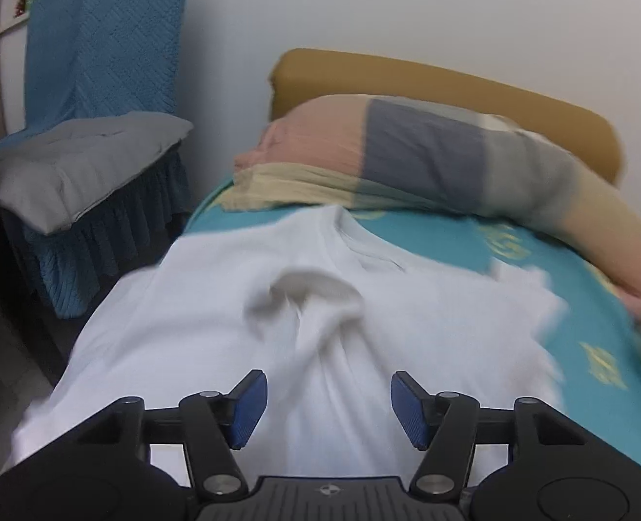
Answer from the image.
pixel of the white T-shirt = (239, 322)
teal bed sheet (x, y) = (586, 322)
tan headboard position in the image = (424, 83)
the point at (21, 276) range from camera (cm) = 51.1
